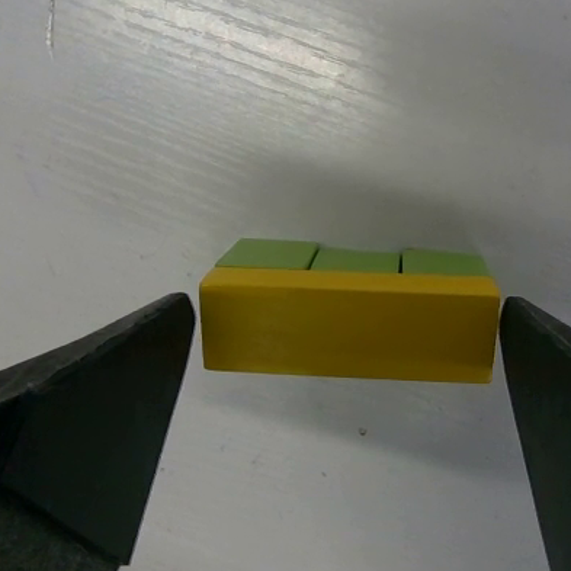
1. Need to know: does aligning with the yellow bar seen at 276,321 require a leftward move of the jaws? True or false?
True.
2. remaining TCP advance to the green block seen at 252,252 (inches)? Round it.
Roughly 1 in.
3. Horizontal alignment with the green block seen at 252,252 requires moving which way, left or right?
Pretty sure it's left.
